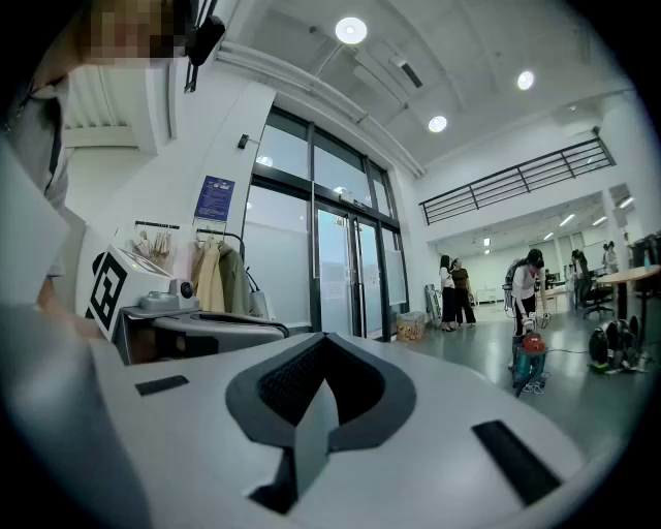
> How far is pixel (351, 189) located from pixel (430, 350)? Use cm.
In the real scene, pixel (351, 189) and pixel (430, 350) are separated by 338.6cm, point to point.
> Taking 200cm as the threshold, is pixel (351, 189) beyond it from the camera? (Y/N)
Y.
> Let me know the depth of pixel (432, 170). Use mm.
Measured from the camera, pixel (432, 170) is 4361mm away.
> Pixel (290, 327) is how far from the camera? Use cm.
In camera coordinates, pixel (290, 327) has a depth of 185.0cm.
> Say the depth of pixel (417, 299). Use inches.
The depth of pixel (417, 299) is 133.5in.
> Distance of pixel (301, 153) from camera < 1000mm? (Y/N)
N.
